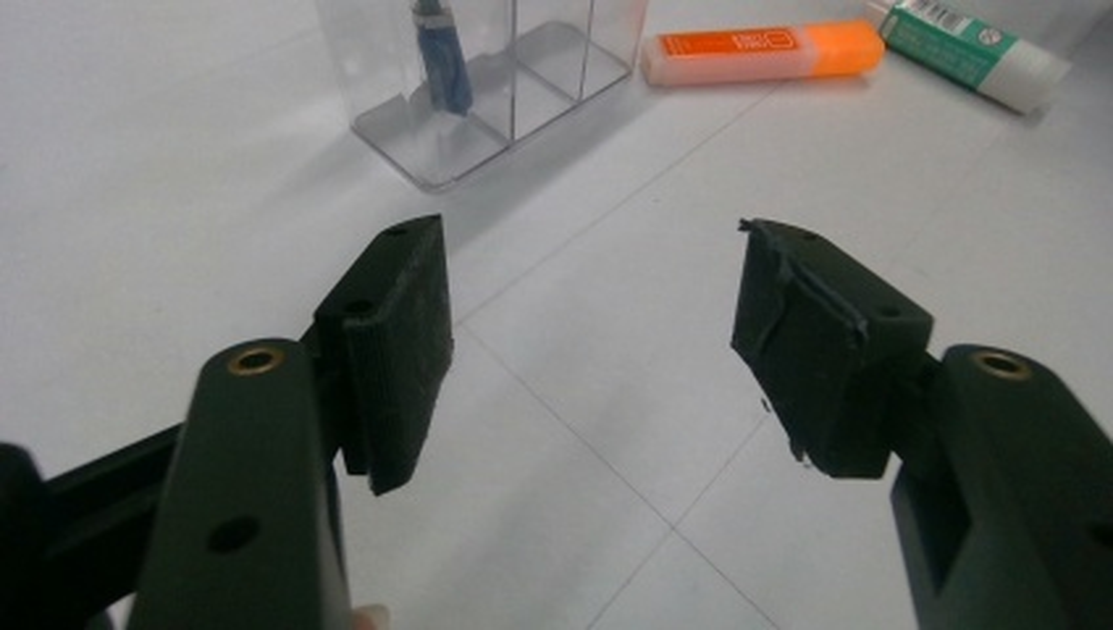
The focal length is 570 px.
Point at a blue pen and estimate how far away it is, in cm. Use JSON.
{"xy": [439, 38], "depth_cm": 17.7}
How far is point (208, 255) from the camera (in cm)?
20.0
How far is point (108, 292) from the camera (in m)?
0.189
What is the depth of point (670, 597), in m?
0.150
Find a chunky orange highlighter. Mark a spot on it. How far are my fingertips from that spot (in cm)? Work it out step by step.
Where the fingertips would meet: pixel (581, 290), depth ≈ 10.8 cm
Chunky orange highlighter: pixel (833, 48), depth ≈ 26.8 cm
Ahead = object depth - fingertip depth = 26.8 - 10.8 = 16.0 cm
Right of the fingertips ≈ 12.6 cm
Down from the fingertips ≈ -12.2 cm
Straight-line distance = sqrt(ahead^2 + right^2 + down^2) = sqrt(16.0^2 + 12.6^2 + (-12.2)^2) = 23.7 cm
